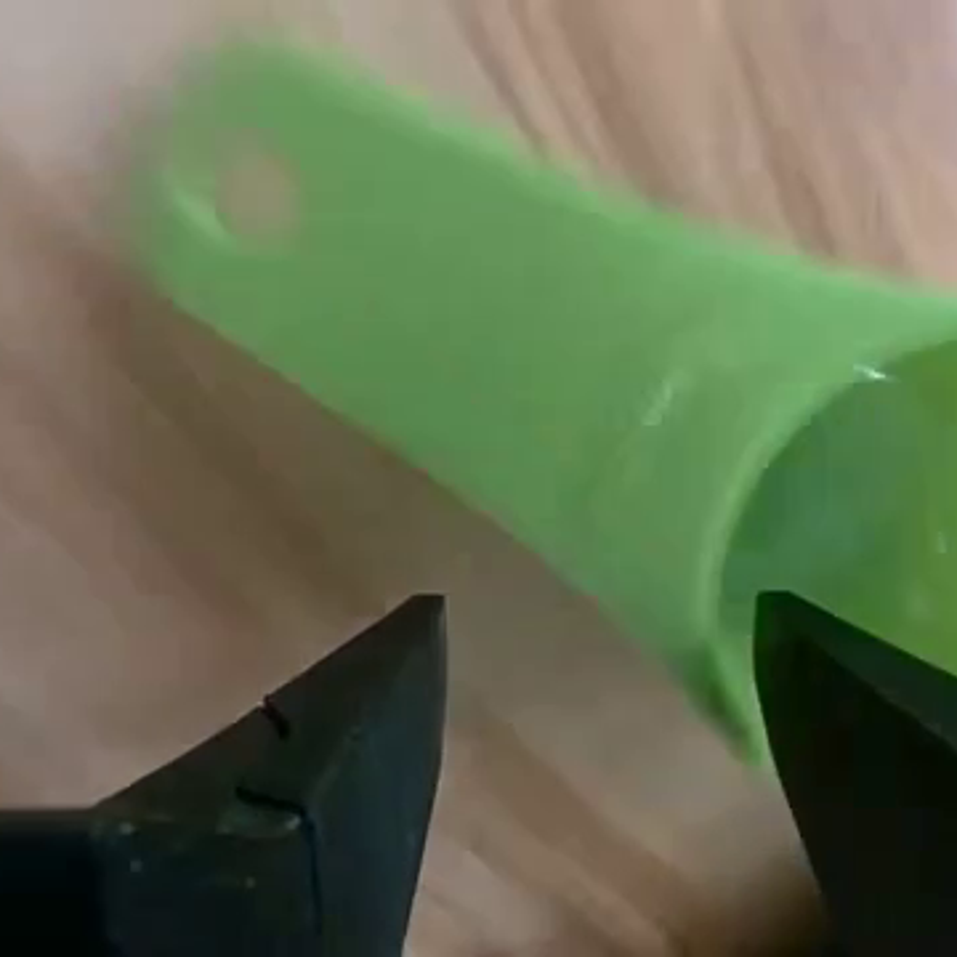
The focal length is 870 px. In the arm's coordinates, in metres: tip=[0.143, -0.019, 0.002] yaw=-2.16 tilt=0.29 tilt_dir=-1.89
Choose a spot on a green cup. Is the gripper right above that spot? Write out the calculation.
Green cup: pixel (735, 421)
Where the gripper would land: (567, 570)
Error right in the picture ≈ 0.010 m
Error up in the picture ≈ 0.027 m
Picture right, in the arm's axes = (cos(yaw), sin(yaw)) = (cos(-2.16), sin(-2.16)) = (-0.556, -0.831)
Picture up, in the arm's axes = (-sin(yaw), cos(yaw)) = (0.831, -0.556)
Move = error right · picture right + error up · picture up = 0.010 · (-0.556, -0.831) + 0.027 · (0.831, -0.556) = (0.017, -0.023) m
Target = tip + move = (0.143, -0.019) + (0.017, -0.023) = (0.160, -0.042) m
Length of the move = √(0.017² + (-0.023)²) = 0.029 m
Lined up (within 0.02 m)? 0.029 ≥ 0.02, so no
